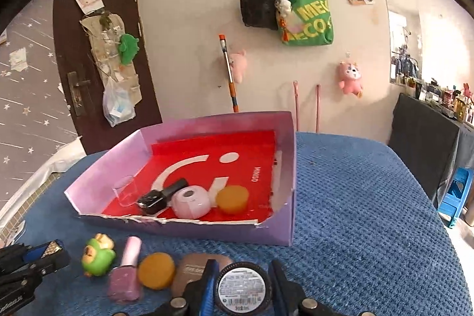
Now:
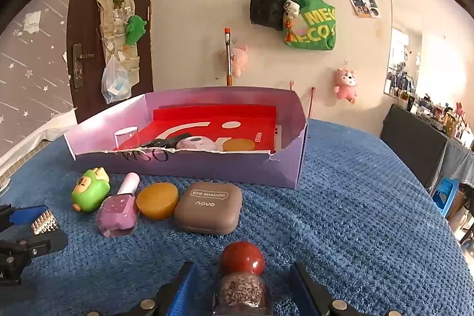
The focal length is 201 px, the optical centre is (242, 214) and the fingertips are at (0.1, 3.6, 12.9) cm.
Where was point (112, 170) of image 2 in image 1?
[116, 229]
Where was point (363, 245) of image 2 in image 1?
[352, 309]
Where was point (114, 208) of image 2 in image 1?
[119, 282]
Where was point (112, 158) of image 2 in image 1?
[111, 222]
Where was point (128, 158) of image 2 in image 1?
[126, 223]
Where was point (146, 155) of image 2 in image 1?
[142, 223]
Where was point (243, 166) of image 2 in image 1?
[232, 233]
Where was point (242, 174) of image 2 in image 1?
[233, 238]
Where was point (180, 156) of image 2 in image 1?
[172, 225]
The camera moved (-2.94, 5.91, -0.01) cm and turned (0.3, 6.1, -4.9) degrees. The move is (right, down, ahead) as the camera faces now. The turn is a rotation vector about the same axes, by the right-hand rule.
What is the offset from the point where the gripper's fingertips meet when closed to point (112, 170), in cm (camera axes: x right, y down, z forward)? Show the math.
Match in image 1: (116, 229)
Lens distortion: too large to triangulate
Estimated depth ≈ 21.0 cm
Right of the camera ≈ -16.3 cm
Down from the camera ≈ -5.6 cm
From the fingertips = (right, down, depth) − fingertips = (-16.3, -5.6, 21.0) − (0.1, 3.6, 12.9) = (-16.4, -9.2, 8.1) cm
If I closed now, would that point be between the fingertips? no
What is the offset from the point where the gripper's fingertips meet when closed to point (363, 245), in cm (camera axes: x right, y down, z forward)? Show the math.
Match in image 1: (352, 309)
Lens distortion: too large to triangulate
Estimated depth ≈ 13.9 cm
Right of the camera ≈ 9.7 cm
Down from the camera ≈ 2.4 cm
From the fingertips = (right, down, depth) − fingertips = (9.7, 2.4, 13.9) − (0.1, 3.6, 12.9) = (9.6, -1.2, 1.0) cm
If I closed now, would that point be between the fingertips? no
